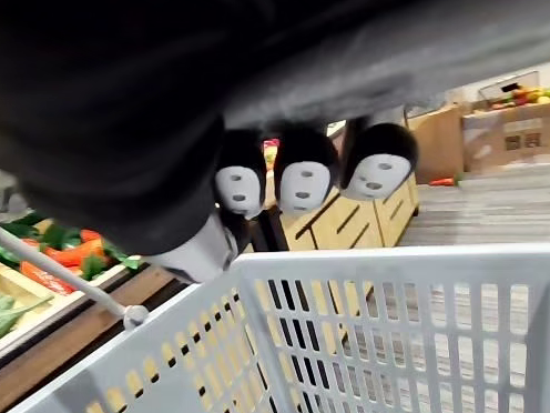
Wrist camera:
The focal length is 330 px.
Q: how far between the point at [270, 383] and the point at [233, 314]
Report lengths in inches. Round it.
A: Somewhere around 3in.
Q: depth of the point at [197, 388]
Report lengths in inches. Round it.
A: Roughly 11in from the viewpoint.
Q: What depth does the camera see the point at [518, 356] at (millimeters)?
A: I'd say 234mm.
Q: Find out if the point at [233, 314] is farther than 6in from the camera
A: yes
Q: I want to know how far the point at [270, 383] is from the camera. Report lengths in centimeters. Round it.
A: About 33cm.
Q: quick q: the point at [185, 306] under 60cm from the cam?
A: yes
